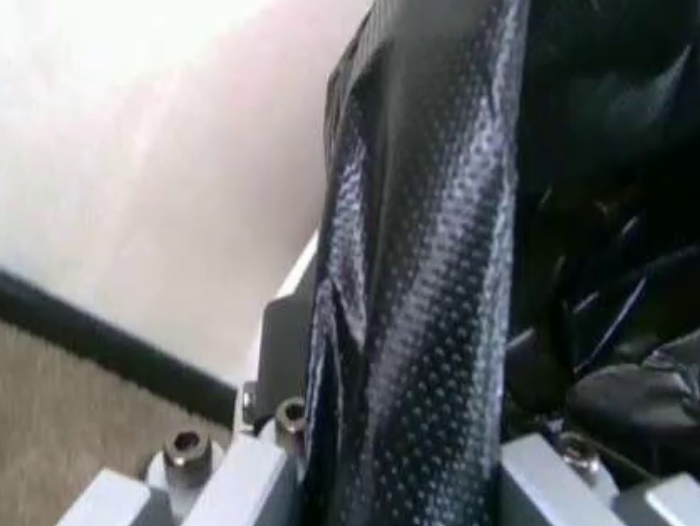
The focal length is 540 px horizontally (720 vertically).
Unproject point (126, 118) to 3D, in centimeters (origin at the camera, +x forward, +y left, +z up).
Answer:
(35.3, 15.1, 7.3)

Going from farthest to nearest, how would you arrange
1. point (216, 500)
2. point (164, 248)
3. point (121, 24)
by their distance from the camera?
point (164, 248) > point (121, 24) > point (216, 500)

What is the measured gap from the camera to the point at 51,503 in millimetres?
431

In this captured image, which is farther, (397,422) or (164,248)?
(164,248)

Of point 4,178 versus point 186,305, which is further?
point 186,305

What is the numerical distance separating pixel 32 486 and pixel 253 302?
8.71 inches

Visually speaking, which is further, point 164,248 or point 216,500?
point 164,248

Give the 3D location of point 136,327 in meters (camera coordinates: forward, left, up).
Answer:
(0.480, 0.197, -0.045)

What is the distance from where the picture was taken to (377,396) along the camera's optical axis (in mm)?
82

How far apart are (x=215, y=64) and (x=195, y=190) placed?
0.082 m

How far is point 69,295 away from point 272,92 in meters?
0.244

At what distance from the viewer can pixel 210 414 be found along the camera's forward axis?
1.837 ft

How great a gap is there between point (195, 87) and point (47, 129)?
0.109m

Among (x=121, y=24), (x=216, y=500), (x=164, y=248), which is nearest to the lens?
(x=216, y=500)

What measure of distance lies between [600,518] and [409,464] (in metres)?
0.025

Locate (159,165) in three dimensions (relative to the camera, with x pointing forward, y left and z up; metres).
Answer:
(0.376, 0.135, 0.052)

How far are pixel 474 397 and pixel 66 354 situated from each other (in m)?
0.504

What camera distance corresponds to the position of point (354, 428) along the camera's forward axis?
0.268 ft

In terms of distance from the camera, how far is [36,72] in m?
0.330

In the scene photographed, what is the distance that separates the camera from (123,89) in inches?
13.44

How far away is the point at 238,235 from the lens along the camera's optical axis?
42.0 cm

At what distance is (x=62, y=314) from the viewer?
46.6 centimetres

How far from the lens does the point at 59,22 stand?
314mm
